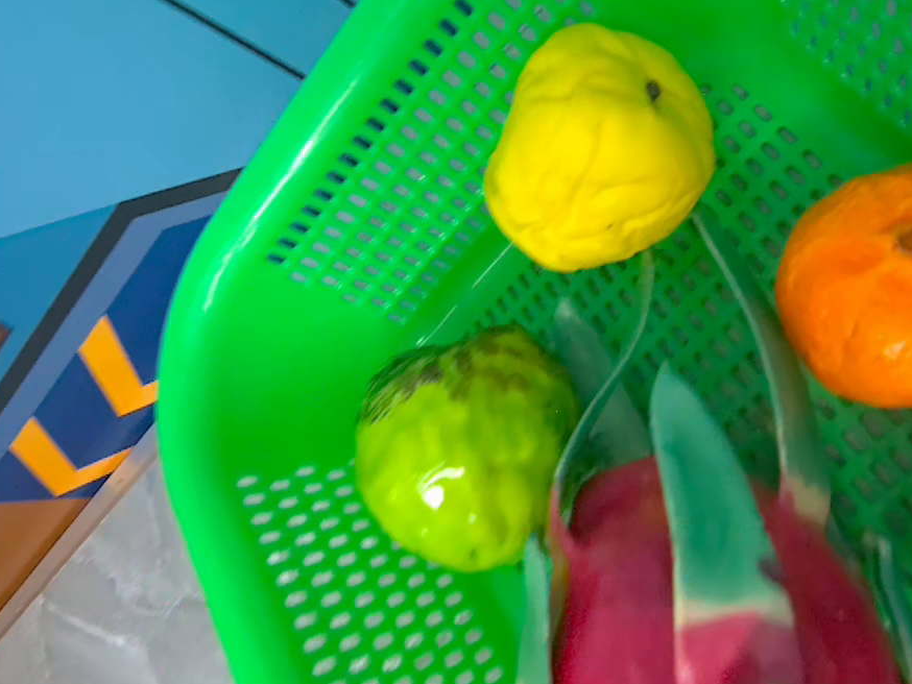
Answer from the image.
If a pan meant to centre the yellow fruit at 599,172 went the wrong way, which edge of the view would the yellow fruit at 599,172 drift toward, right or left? Right
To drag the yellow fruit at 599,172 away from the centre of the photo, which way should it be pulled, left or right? Right
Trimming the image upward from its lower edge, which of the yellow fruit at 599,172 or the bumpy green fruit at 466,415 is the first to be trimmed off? The bumpy green fruit
